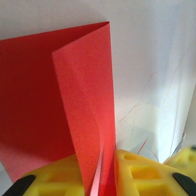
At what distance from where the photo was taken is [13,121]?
8.2 centimetres

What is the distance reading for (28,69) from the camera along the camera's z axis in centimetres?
8.1

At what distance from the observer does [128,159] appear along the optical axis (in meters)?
0.076

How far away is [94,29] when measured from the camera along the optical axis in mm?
108

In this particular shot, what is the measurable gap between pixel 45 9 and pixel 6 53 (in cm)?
3.1

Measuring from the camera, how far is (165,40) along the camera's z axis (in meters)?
0.221

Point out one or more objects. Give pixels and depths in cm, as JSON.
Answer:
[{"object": "paper", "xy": [32, 102], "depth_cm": 8.7}]

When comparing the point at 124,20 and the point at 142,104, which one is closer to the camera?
the point at 124,20

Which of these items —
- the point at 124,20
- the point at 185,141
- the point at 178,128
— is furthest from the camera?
the point at 185,141

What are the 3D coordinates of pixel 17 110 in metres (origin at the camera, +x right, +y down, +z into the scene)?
(-0.041, 0.006, 0.082)

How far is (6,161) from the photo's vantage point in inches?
3.32

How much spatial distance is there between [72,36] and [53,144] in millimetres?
69

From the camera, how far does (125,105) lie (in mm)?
176

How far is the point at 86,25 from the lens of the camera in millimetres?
104

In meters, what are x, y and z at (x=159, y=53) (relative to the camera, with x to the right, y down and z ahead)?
(0.084, -0.060, 0.216)

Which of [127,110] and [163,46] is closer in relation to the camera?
[127,110]

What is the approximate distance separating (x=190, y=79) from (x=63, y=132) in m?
0.444
